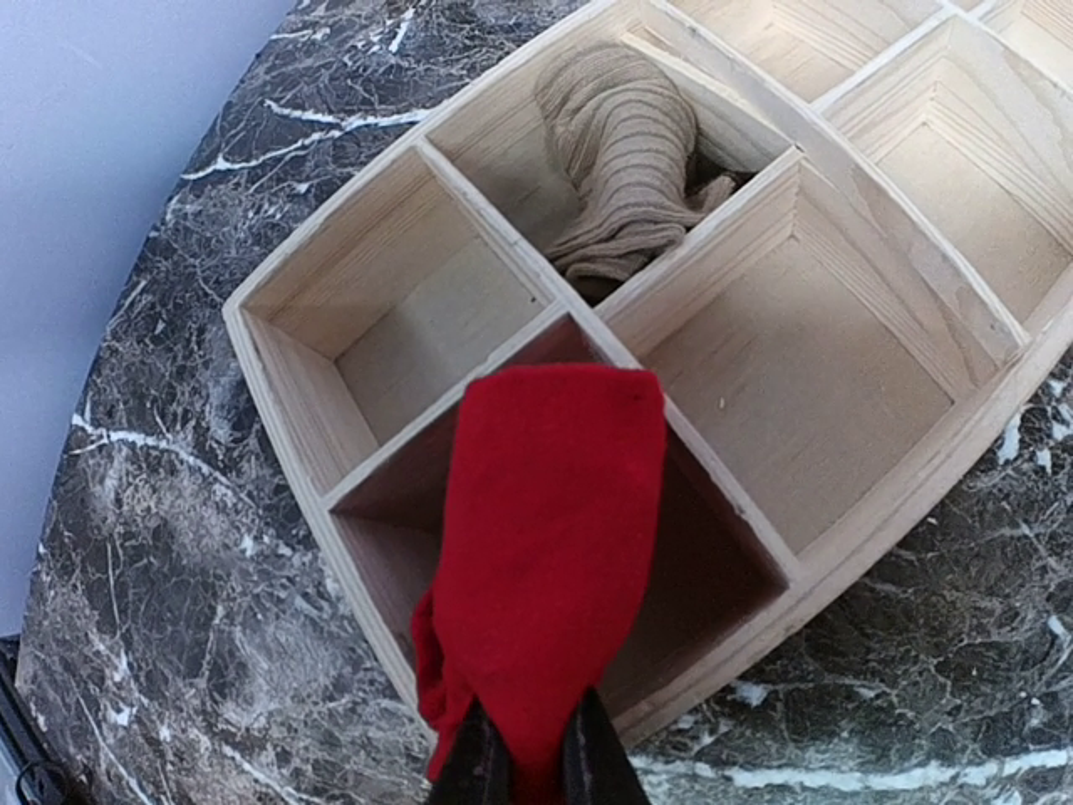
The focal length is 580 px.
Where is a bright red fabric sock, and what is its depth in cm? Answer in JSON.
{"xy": [523, 619], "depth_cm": 8.0}
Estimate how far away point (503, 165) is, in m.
0.17
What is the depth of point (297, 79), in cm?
28.0
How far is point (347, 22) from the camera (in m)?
0.28
